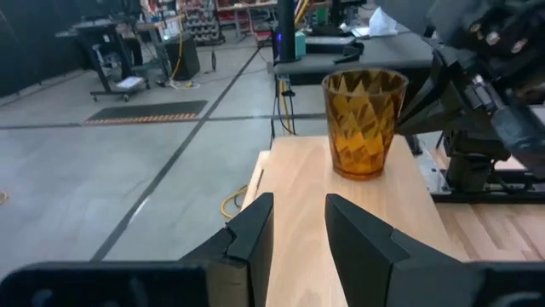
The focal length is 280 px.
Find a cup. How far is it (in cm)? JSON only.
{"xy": [364, 121], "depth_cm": 28.5}
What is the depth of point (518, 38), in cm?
17.8
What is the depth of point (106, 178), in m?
2.181
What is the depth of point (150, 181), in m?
2.086
